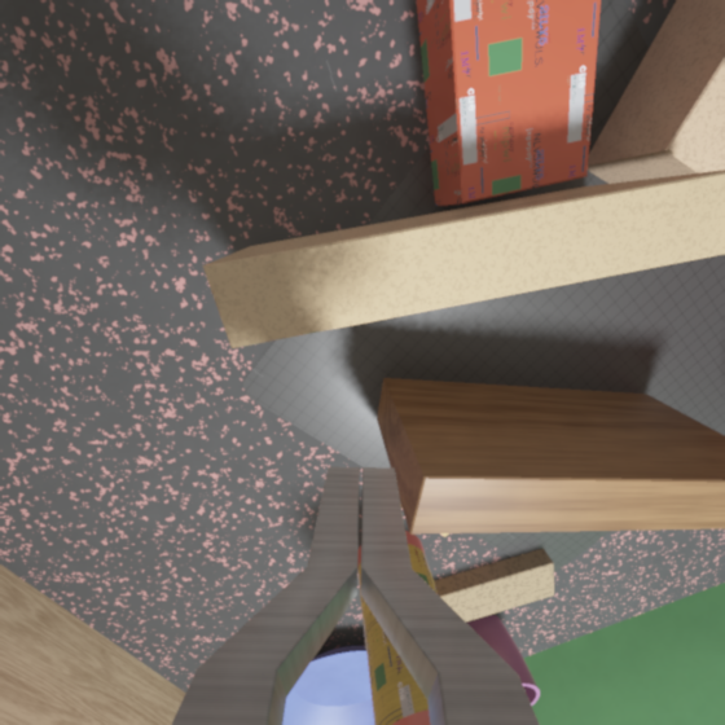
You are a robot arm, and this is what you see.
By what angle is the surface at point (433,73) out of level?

90°

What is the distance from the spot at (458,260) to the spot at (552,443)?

136 millimetres

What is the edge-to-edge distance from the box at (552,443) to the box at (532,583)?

156 millimetres

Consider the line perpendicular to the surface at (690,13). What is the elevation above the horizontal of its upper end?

0°

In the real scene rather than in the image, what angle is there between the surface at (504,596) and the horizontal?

0°

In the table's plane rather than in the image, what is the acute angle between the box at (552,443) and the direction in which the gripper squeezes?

6°

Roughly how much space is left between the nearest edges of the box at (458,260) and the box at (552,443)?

77 millimetres

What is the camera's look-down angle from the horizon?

66°

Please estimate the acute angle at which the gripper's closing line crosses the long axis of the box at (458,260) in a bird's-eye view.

10°

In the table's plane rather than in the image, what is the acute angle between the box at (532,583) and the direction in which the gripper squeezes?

16°

